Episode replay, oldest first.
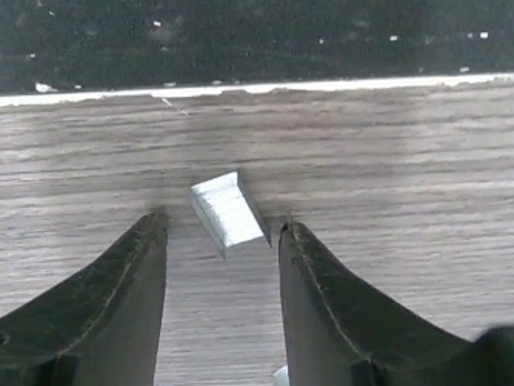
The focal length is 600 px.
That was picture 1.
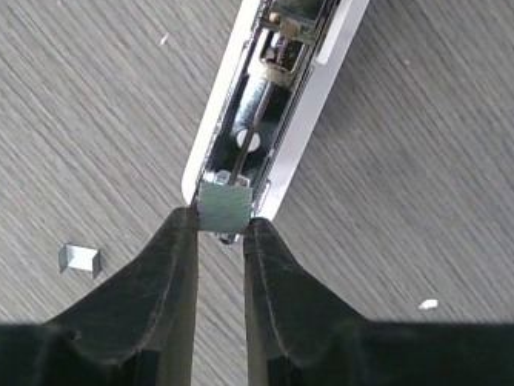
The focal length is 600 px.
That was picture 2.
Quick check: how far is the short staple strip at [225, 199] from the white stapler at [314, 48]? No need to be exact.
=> 4 centimetres
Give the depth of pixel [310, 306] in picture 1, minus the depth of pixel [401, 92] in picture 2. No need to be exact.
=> -7 centimetres
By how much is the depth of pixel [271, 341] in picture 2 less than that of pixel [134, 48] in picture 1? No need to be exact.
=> 5 centimetres
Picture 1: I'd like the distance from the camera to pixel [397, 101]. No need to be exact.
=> 13 centimetres
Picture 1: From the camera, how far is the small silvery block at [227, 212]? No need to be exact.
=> 15 centimetres
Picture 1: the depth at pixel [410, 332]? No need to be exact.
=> 8 centimetres
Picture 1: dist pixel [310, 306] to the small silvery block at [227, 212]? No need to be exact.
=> 6 centimetres
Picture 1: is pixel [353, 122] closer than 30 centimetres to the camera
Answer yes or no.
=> yes
